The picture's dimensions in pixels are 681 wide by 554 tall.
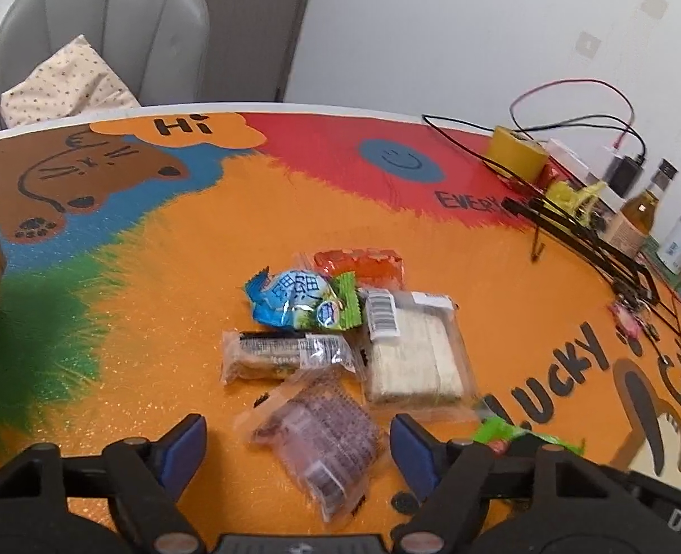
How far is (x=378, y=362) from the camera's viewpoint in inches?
7.50

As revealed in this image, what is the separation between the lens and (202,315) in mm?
207

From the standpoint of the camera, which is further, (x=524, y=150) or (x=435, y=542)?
(x=524, y=150)

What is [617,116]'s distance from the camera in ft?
2.258

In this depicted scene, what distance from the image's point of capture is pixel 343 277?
0.736 feet

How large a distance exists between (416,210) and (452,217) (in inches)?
1.49

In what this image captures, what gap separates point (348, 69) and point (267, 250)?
144.3 cm

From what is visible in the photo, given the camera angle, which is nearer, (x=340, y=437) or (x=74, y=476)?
(x=74, y=476)

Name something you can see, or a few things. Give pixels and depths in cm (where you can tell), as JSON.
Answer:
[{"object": "clear bar pack", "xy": [288, 356]}, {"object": "colourful table mat", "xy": [168, 260], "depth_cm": 22.9}, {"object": "green packet", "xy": [494, 430], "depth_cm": 17.9}, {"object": "grey chair", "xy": [106, 28], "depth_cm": 70.8}, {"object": "yellow tape roll", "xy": [518, 153], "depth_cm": 48.2}, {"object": "purple-brown packet", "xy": [327, 442], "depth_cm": 14.8}]

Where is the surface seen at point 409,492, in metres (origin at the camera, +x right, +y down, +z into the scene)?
(0.032, 0.094, 0.167)

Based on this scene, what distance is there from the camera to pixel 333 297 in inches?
7.95

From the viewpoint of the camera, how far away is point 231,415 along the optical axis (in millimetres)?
171

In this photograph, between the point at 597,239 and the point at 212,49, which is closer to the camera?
the point at 597,239

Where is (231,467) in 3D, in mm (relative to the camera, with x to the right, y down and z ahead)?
(-43, 77, 153)

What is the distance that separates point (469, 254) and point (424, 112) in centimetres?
99.2

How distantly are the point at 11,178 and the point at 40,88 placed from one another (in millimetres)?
604

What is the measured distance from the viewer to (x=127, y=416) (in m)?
0.154

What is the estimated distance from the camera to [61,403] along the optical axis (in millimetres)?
146
